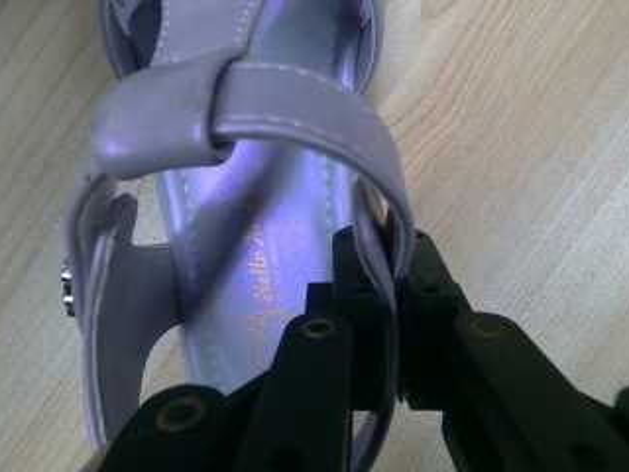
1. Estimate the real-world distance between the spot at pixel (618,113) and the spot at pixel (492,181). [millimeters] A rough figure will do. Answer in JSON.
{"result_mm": 43}
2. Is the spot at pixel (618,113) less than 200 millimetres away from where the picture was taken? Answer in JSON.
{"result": true}
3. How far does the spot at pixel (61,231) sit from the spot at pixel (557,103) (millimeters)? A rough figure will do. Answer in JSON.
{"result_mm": 151}
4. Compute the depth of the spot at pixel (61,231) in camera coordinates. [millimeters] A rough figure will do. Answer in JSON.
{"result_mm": 127}
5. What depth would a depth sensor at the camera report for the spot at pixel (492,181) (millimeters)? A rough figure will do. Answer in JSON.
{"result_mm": 124}
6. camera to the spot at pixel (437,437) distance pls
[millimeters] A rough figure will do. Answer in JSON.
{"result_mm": 130}
